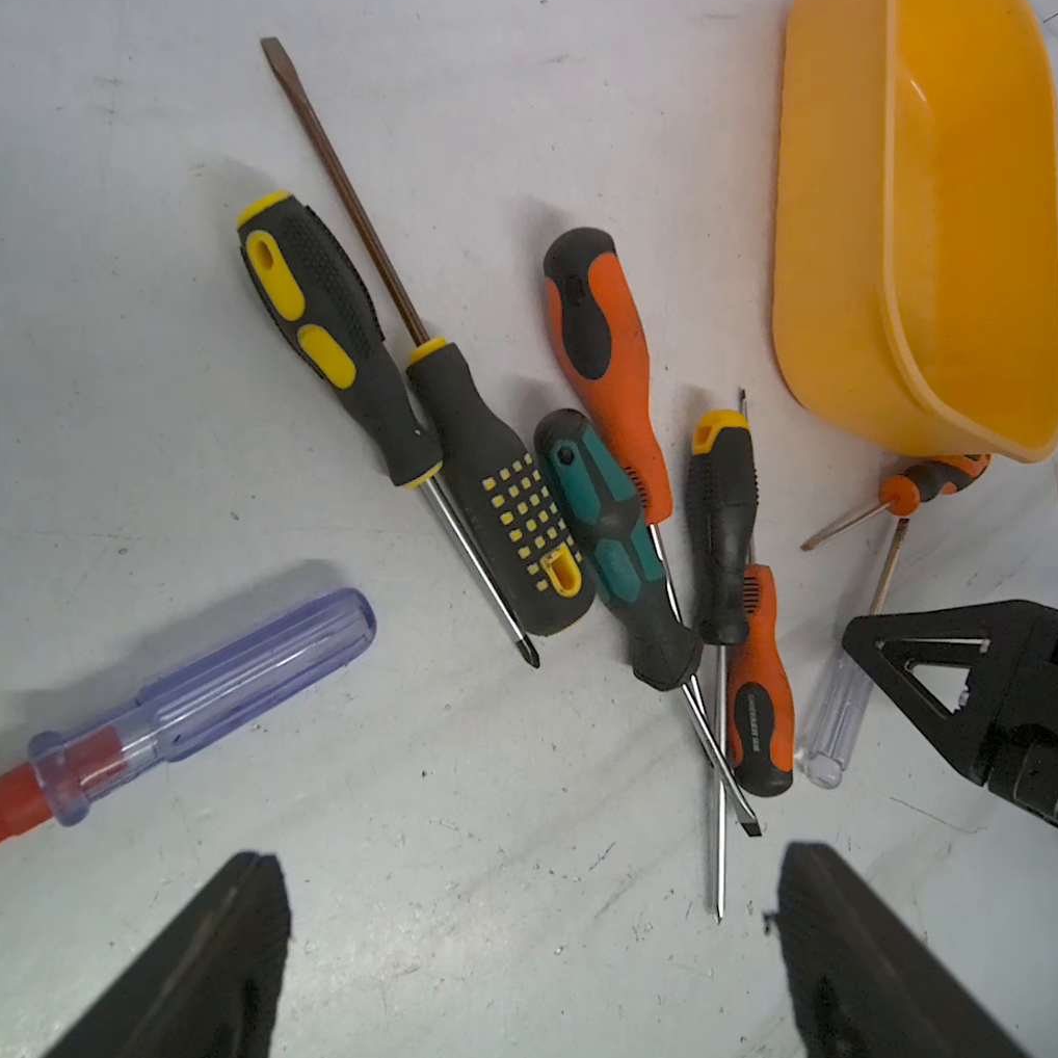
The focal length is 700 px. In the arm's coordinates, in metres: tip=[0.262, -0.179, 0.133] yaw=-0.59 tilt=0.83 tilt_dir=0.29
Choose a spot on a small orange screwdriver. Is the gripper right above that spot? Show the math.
Small orange screwdriver: at (939, 477)
Spot straight below the gripper: (257, 725)
Gap right in the image ~ 0.331 m
Gap up in the image ~ 0.084 m
Image right, in the arm's axes = (cos(yaw), sin(yaw)) = (cos(-0.59), sin(-0.59)) = (0.831, -0.556)
Image up, in the arm's axes = (-sin(yaw), cos(yaw)) = (0.556, 0.831)
Move = gap right * image right + gap up * image up = 0.331 * (0.831, -0.556) + 0.084 * (0.556, 0.831) = (0.322, -0.114) m
Target = tip + move = (0.262, -0.179) + (0.322, -0.114) = (0.584, -0.293) m
Length of the move = sqrt(0.322**2 + (-0.114)**2) = 0.342 m
Lined up (within 0.02 m)? 0.342 >= 0.02, so no
